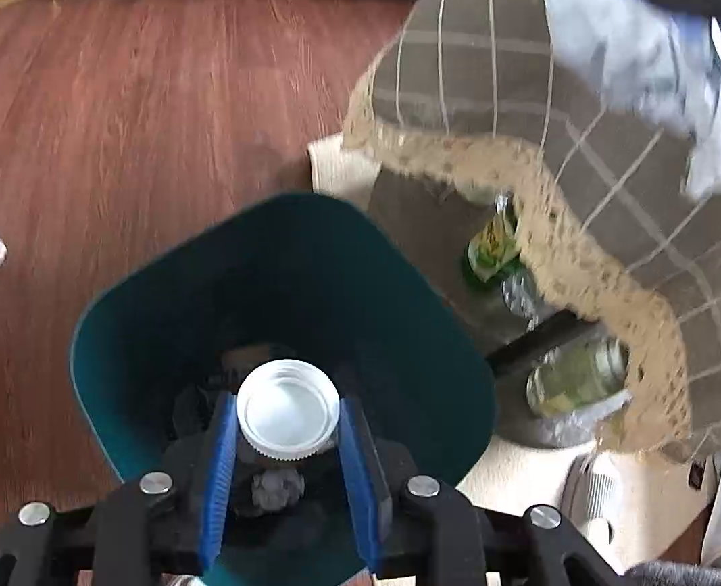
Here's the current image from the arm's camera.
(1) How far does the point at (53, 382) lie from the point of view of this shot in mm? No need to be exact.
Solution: ~411 millimeters
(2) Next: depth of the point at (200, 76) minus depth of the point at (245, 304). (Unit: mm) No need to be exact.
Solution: ~288 millimeters
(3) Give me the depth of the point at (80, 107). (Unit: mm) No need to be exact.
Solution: ~585 millimeters
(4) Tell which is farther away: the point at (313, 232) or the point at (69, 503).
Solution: The point at (69, 503)
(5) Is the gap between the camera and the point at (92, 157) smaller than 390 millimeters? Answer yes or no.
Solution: No
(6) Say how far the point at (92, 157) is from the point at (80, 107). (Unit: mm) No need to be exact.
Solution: ~147 millimeters
